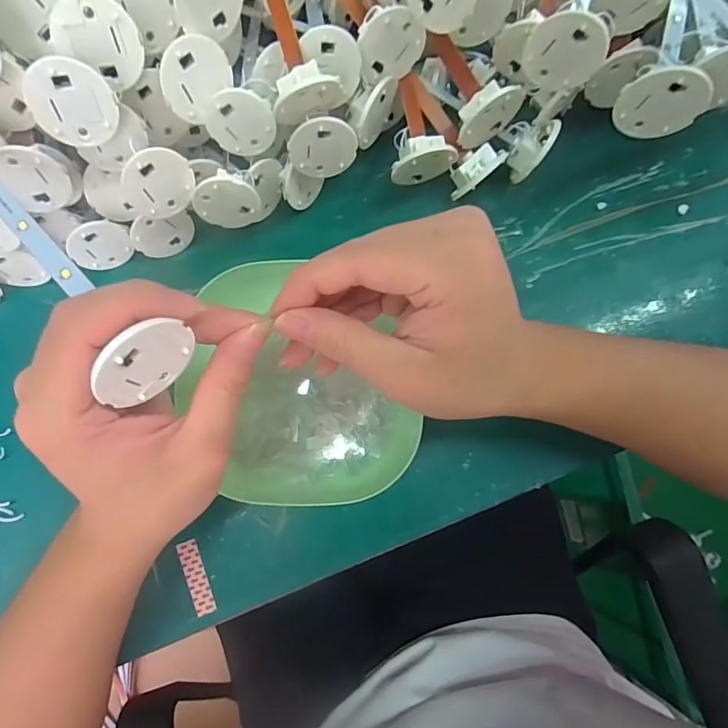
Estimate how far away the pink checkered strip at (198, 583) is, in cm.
26.6
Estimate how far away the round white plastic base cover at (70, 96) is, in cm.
20.6
